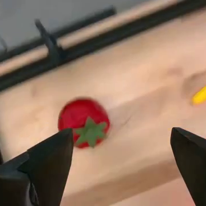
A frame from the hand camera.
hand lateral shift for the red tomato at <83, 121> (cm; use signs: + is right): -3.7
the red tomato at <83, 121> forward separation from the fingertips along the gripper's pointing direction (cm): 10.8
